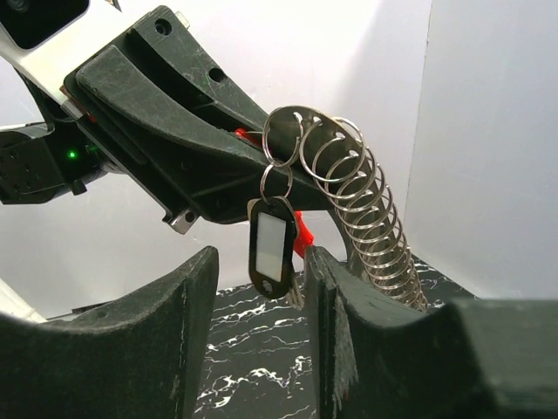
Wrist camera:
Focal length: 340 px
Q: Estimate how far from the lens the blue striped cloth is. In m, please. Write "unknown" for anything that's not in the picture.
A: unknown
Q: Any idea how far the white label located at (271, 244) is from the spot at (17, 48)? In m, please. Write "unknown" for anything that's not in the picture.
A: 0.139
